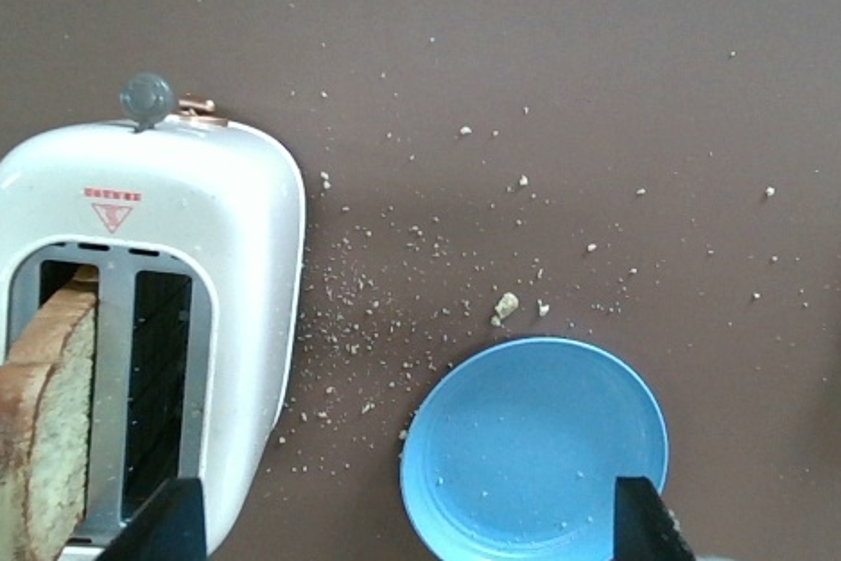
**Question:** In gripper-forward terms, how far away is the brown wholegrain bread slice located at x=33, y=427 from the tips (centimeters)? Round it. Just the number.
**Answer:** 9

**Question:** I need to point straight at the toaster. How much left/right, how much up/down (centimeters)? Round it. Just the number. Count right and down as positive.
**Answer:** [-11, -6]

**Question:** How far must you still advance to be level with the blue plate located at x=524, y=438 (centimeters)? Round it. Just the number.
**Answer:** 34

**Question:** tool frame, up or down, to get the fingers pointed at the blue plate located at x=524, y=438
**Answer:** down

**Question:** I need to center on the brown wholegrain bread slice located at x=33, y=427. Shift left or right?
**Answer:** left

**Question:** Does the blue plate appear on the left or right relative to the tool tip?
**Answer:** right

